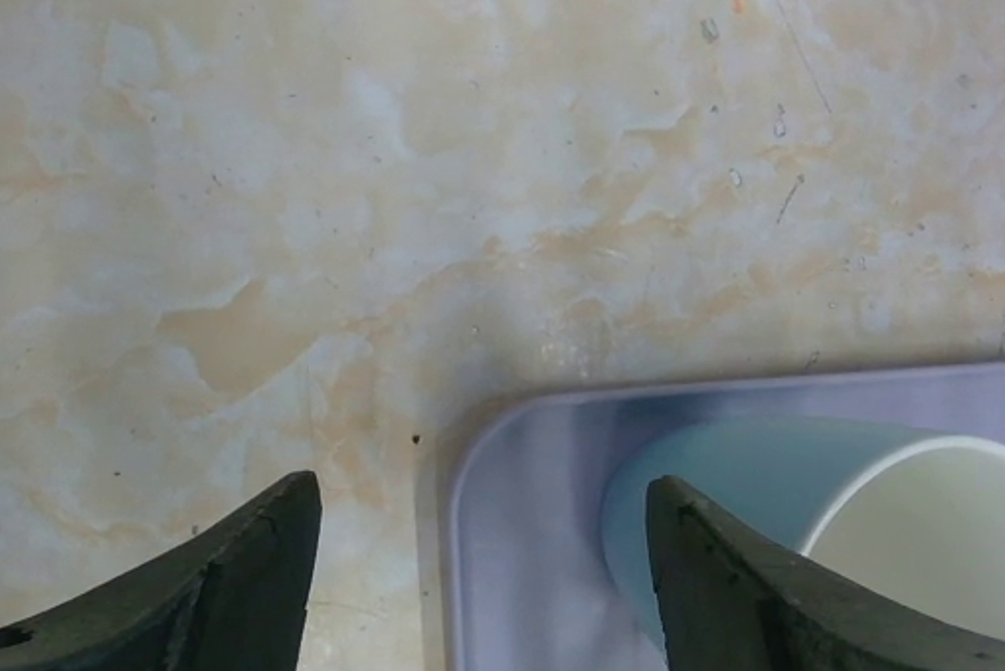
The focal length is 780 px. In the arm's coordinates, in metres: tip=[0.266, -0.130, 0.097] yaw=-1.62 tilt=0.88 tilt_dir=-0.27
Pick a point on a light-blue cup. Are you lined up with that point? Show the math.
Light-blue cup: at (946, 523)
Going straight down, the gripper lands at: (414, 457)
Gap right in the picture ≈ 0.118 m
Gap up in the picture ≈ -0.012 m
Picture right, in the arm's axes = (cos(yaw), sin(yaw)) = (cos(-1.62), sin(-1.62)) = (-0.049, -0.999)
Picture up, in the arm's axes = (-sin(yaw), cos(yaw)) = (0.999, -0.049)
Move = gap right · picture right + gap up · picture up = 0.118 · (-0.049, -0.999) + (-0.012) · (0.999, -0.049) = (-0.018, -0.117) m
New position = tip + move = (0.266, -0.130) + (-0.018, -0.117) = (0.248, -0.247) m
Length of the move = √((-0.018)² + (-0.117)²) = 0.118 m
Lined up (within 0.02 m)? 0.118 ≥ 0.02, so no
